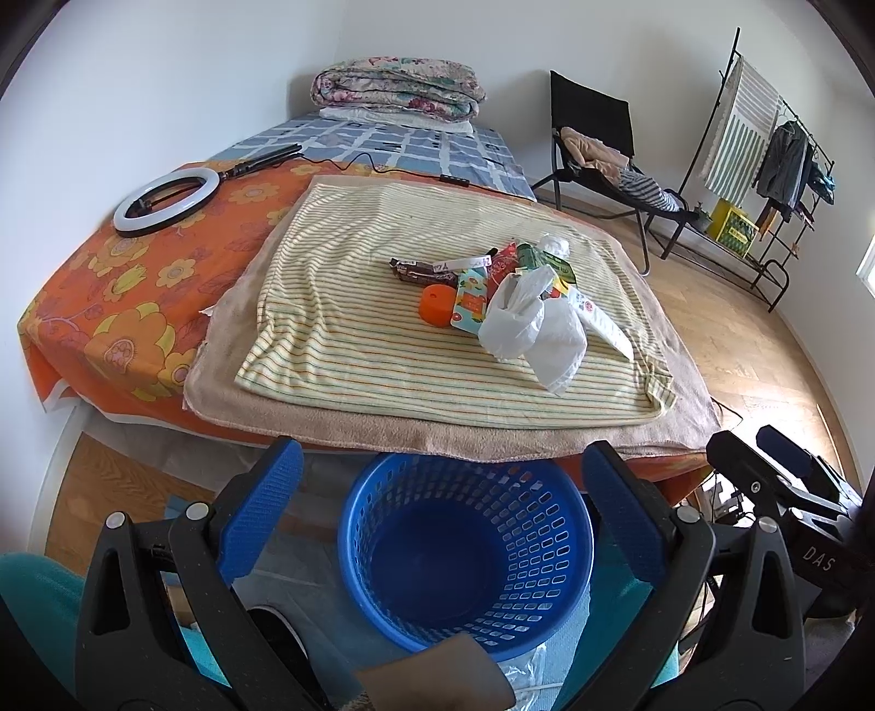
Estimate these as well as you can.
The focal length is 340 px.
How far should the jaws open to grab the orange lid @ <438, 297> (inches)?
1.3 inches
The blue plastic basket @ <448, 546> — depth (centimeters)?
45.3 centimeters
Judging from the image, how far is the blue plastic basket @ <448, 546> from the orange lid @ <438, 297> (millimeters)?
375 millimeters
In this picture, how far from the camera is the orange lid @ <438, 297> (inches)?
13.6 inches
